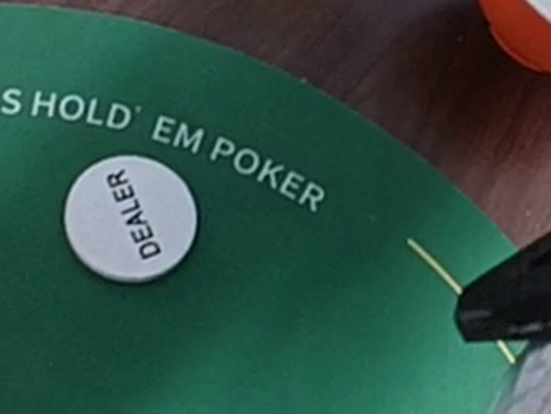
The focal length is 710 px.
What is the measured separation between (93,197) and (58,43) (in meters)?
0.072

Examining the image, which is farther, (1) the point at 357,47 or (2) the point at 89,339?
(1) the point at 357,47

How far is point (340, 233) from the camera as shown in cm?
27.1

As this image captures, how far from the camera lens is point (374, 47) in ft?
1.064

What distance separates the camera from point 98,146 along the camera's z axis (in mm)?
261

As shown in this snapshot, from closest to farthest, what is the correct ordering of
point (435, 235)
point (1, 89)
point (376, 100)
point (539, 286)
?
point (539, 286)
point (1, 89)
point (435, 235)
point (376, 100)

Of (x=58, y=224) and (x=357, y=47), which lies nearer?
(x=58, y=224)

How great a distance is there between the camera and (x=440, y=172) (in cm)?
29.7

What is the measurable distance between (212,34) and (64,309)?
0.442 feet

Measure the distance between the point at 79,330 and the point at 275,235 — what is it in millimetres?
80

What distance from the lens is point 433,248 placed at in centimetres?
27.9

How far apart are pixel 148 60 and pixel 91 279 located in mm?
95

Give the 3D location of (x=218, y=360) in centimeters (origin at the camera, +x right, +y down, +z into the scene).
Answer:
(-2.0, 5.1, 23.6)

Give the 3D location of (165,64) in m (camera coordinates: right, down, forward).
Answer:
(-0.046, -0.057, 0.284)

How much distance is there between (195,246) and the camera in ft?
0.831

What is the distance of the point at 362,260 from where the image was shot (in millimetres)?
268

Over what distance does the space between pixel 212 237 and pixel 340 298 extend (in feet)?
0.170

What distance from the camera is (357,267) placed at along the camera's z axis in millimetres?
266

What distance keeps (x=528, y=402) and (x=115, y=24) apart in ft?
0.804

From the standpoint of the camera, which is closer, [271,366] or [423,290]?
[271,366]

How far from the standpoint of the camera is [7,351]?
21.9cm

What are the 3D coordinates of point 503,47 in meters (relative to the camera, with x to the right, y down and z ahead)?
(0.116, -0.083, 0.347)

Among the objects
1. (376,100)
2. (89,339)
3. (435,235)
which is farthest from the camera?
(376,100)
